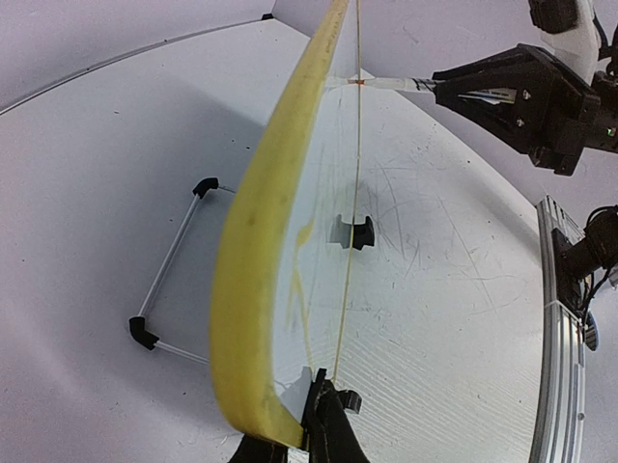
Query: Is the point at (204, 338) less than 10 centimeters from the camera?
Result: No.
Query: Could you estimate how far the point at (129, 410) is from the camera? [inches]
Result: 6.8 inches.
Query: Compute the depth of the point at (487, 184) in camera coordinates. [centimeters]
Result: 53.0 centimeters.
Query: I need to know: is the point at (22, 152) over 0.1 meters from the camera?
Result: Yes.
